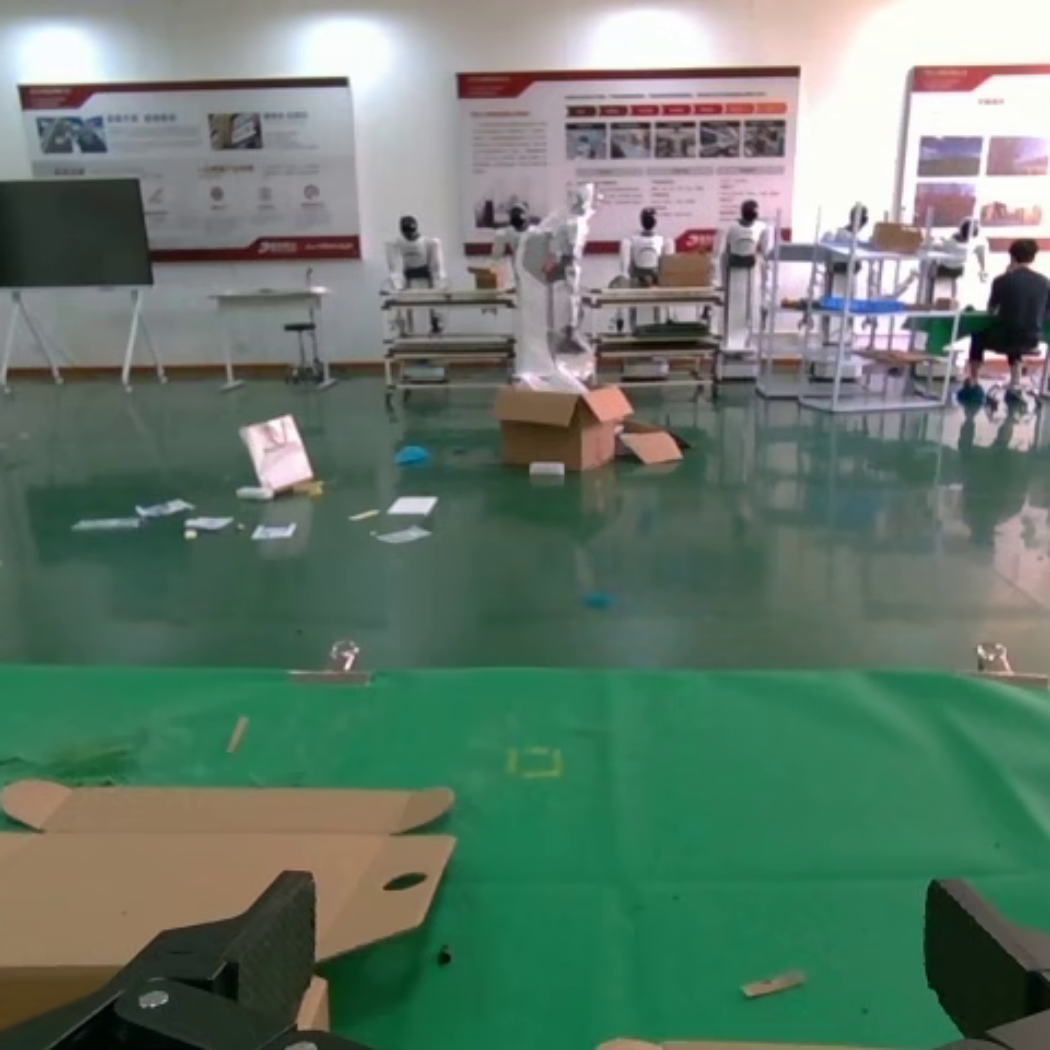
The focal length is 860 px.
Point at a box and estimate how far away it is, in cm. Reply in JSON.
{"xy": [547, 425], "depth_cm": 436.0}
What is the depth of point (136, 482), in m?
4.30
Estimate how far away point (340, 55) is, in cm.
689.2
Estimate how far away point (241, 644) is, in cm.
264.0
